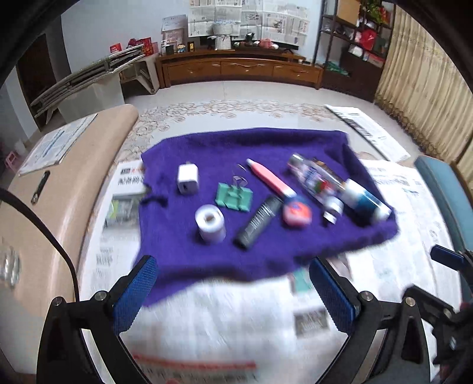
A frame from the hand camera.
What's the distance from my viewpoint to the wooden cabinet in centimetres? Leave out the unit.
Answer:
149.6
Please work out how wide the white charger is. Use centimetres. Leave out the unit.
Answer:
2.8
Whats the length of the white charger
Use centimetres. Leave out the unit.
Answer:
4.2
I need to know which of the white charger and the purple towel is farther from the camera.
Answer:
purple towel
